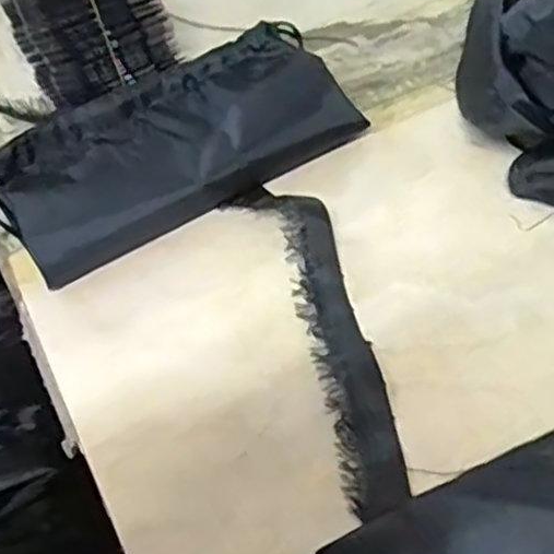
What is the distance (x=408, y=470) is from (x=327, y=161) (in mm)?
263

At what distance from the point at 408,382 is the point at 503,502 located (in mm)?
94

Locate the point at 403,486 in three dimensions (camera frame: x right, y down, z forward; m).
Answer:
(0.074, 0.123, 0.437)

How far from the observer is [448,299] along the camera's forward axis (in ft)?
1.723

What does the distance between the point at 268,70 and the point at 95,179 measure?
169 millimetres

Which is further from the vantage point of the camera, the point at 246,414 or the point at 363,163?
the point at 363,163

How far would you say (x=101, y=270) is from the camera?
551 millimetres

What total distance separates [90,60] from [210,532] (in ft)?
1.308

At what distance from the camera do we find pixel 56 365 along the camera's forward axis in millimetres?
509

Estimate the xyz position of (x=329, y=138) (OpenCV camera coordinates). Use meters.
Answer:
(0.042, -0.112, 0.608)

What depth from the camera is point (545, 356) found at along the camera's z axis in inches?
19.49

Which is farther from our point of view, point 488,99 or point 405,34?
point 405,34

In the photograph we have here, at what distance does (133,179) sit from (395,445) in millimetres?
277

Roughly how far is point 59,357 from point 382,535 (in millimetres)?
247

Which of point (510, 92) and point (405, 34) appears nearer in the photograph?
point (510, 92)

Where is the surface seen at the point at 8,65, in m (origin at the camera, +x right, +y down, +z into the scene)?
(-0.254, -0.200, 0.703)

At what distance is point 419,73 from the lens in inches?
26.19

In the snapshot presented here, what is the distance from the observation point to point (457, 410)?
469 millimetres

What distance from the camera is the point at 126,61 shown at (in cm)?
63.9

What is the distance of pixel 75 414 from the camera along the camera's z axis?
48.2 cm

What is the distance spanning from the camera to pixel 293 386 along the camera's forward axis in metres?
0.479

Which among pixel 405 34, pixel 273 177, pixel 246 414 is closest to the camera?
pixel 246 414

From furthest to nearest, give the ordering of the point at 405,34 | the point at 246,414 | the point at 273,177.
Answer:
the point at 405,34, the point at 273,177, the point at 246,414
